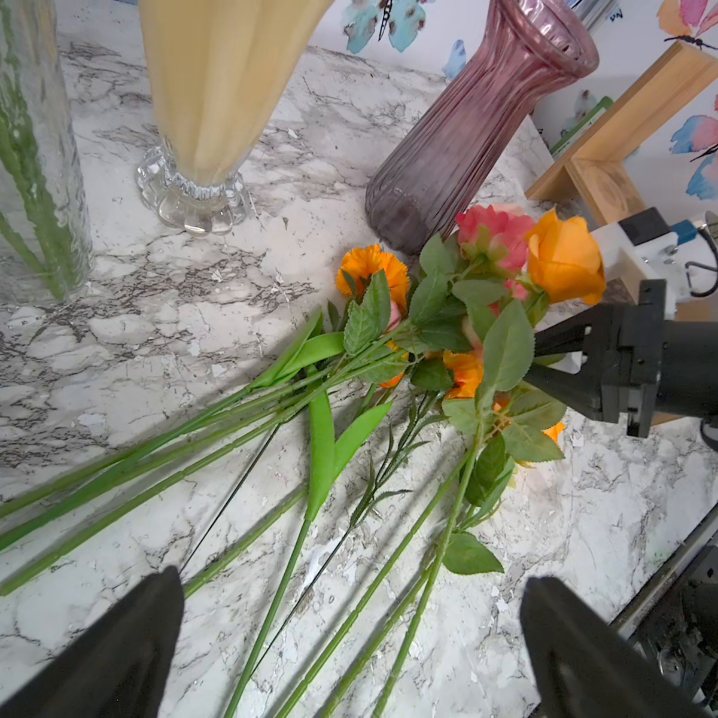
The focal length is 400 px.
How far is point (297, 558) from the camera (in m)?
0.28
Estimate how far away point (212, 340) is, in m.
0.32
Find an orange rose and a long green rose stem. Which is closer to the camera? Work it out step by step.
Orange rose: at (566, 265), depth ≈ 26.9 cm
Long green rose stem: at (478, 440), depth ≈ 32.8 cm
Comparison: 26.9 < 32.8
Closer: orange rose
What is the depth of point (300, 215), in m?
0.41
